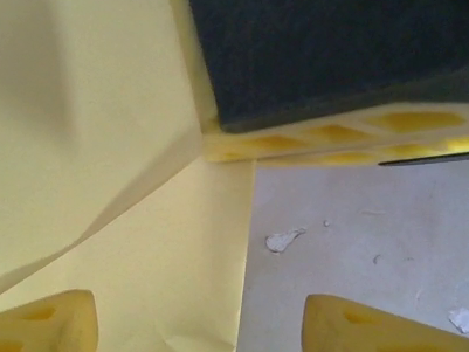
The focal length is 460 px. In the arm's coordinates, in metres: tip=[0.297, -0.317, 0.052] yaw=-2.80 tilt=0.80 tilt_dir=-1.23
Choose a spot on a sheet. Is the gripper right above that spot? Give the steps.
Sheet: pixel (30, 95)
Going straight down, the gripper lands at: (200, 313)
Error right in the picture ≈ -0.048 m
Error up in the picture ≈ 0.057 m
Picture right, in the arm's axes = (cos(yaw), sin(yaw)) = (cos(-2.80), sin(-2.80)) = (-0.942, -0.335)
Picture up, in the arm's axes = (-sin(yaw), cos(yaw)) = (0.335, -0.942)
Move = error right × picture right + error up × picture up = -0.048 × (-0.942, -0.335) + 0.057 × (0.335, -0.942) = (0.064, -0.038) m
New position = tip + move = (0.297, -0.317) + (0.064, -0.038) = (0.361, -0.355) m
Distance to move = √(0.064² + (-0.038)²) = 0.074 m
Lined up (within 0.02 m)? 0.074 ≥ 0.02, so no
